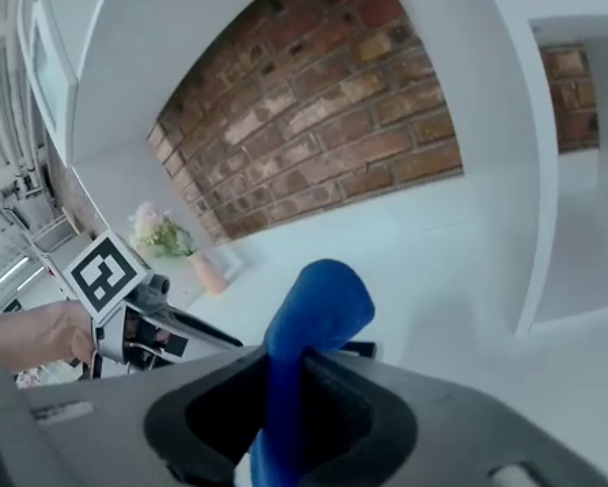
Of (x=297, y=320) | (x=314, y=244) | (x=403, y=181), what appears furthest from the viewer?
(x=314, y=244)

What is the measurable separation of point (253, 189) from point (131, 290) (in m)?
0.46

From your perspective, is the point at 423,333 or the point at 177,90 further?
the point at 177,90

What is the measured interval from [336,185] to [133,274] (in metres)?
0.42

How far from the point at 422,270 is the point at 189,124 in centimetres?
67.2

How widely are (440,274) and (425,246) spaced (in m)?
0.07

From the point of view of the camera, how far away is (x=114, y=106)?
271mm

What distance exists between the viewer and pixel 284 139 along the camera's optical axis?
0.44 m

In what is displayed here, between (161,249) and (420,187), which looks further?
(161,249)

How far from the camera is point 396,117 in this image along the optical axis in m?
0.34

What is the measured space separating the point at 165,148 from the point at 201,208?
255mm

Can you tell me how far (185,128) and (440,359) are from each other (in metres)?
0.76

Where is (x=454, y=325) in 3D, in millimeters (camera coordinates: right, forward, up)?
(172, 200, -93)

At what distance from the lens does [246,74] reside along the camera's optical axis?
368 millimetres

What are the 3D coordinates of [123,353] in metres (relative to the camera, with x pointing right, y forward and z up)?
(-0.154, 0.128, -0.097)

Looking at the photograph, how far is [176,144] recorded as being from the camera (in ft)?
1.83

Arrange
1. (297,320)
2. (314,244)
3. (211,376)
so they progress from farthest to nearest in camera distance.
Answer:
(314,244) > (297,320) > (211,376)

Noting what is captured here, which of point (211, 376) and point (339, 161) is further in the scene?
point (339, 161)

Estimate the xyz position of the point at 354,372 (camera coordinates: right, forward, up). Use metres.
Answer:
(0.021, 0.075, -0.052)

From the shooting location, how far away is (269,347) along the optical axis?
102 mm

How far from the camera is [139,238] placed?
36.1 centimetres

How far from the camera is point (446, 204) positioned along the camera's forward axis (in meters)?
0.32

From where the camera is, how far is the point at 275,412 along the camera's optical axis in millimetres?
88
